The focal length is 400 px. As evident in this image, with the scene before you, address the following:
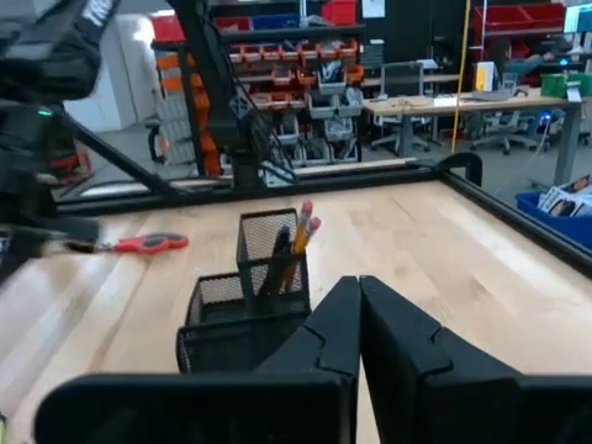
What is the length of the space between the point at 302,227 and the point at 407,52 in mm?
3834

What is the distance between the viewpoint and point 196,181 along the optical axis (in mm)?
794

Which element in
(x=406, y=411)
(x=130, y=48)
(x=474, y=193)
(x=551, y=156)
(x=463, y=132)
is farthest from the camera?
(x=130, y=48)

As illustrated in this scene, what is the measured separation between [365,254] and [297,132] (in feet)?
6.206

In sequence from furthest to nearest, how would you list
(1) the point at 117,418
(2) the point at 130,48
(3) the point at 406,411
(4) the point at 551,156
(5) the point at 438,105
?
(2) the point at 130,48 > (4) the point at 551,156 > (5) the point at 438,105 > (3) the point at 406,411 > (1) the point at 117,418

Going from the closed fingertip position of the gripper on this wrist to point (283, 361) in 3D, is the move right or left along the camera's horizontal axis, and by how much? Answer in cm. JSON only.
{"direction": "left", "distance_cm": 1.9}

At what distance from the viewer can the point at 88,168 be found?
3640mm

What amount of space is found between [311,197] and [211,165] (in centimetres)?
188.4

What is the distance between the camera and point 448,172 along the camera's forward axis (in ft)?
2.460

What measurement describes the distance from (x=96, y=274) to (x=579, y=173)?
3676mm

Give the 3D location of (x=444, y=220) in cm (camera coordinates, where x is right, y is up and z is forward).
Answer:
(22.3, 0.3, 58.5)

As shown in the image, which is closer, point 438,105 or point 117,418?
point 117,418

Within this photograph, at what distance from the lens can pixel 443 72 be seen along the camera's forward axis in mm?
3685

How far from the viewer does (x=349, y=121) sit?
2.256 meters

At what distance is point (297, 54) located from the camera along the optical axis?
2.131 meters

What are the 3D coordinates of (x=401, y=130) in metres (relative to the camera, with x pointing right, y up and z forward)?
(0.690, 0.597, 2.564)

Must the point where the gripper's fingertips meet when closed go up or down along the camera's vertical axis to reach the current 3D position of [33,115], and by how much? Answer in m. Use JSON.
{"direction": "up", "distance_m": 0.117}

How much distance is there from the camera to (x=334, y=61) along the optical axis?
6.933 feet

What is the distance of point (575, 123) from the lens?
244.3cm

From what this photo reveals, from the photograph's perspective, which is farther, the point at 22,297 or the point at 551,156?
the point at 551,156

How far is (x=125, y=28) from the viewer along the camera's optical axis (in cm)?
455.1

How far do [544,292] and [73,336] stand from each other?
47.5cm

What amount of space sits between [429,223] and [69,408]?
58.2 centimetres

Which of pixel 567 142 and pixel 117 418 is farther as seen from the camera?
pixel 567 142

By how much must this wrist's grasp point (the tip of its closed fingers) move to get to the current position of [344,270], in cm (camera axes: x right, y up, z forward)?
(4.2, -3.9, 36.5)

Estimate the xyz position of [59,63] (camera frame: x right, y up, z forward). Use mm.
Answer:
(-226, 152, 395)

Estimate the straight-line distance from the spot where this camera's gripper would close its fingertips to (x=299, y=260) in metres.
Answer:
0.197
